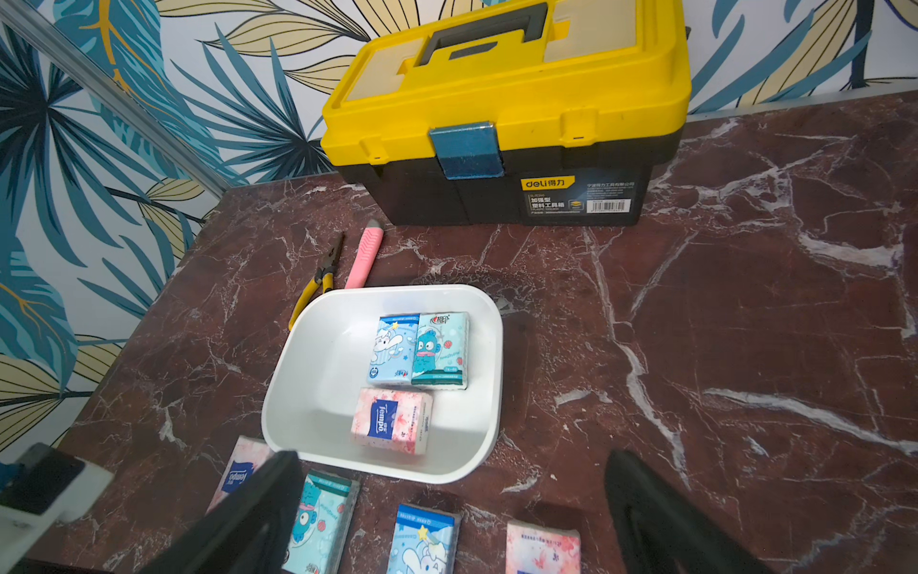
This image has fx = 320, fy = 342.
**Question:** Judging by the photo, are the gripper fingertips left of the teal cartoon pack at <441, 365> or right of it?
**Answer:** Right.

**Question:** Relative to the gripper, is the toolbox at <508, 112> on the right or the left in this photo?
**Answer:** Right.

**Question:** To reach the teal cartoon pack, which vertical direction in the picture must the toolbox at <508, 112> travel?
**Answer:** Down.

